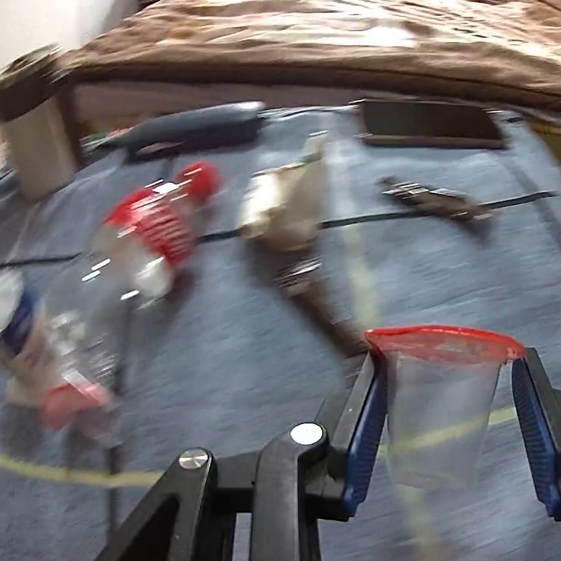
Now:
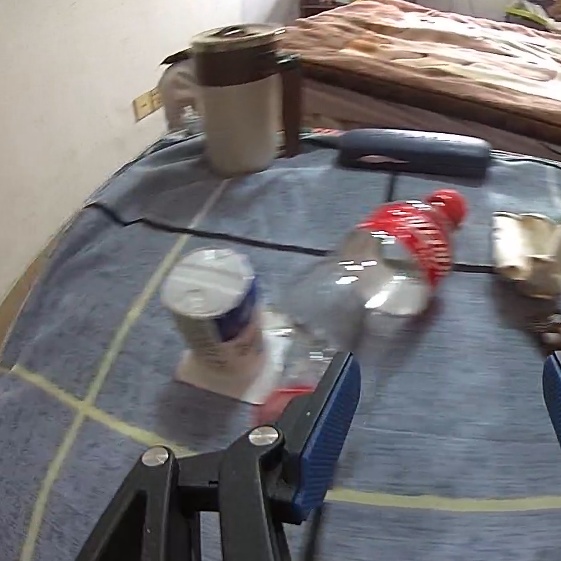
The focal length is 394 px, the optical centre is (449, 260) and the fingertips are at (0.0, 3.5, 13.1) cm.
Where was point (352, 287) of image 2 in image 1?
[98, 282]
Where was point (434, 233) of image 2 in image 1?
[163, 210]
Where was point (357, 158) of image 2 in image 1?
[136, 152]
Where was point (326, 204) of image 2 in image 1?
[109, 205]
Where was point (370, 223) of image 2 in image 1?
[111, 217]
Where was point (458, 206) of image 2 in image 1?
[209, 177]
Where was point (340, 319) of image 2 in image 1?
[100, 313]
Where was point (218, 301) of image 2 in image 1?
out of view
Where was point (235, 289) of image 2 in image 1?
[9, 308]
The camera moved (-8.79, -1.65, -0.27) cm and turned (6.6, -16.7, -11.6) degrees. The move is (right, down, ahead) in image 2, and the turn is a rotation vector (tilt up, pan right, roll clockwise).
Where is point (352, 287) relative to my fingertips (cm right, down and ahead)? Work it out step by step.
In image 1: (98, 282)
Lens distortion: too large to triangulate
Estimated depth ≈ 19.0 cm
Right of the camera = (x - centre x) × depth / focal length = (352 - 449) × 19.0 / 394 = -4.7 cm
Down from the camera = (y - centre y) × depth / focal length = (287 - 260) × 19.0 / 394 = 1.3 cm
From the fingertips = (right, down, depth) - fingertips = (-4.7, 1.3, 19.0) - (0.0, 3.5, 13.1) = (-4.7, -2.2, 5.9) cm
Between the fingers? no
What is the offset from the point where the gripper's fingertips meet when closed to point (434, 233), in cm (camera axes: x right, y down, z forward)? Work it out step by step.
In image 1: (163, 210)
Lens distortion: too large to triangulate
Estimated depth ≈ 22.2 cm
Right of the camera = (x - centre x) × depth / focal length = (434 - 449) × 22.2 / 394 = -0.8 cm
Down from the camera = (y - centre y) × depth / focal length = (233 - 260) × 22.2 / 394 = -1.5 cm
From the fingertips = (right, down, depth) - fingertips = (-0.8, -1.5, 22.2) - (0.0, 3.5, 13.1) = (-0.8, -5.0, 9.1) cm
Between the fingers? no
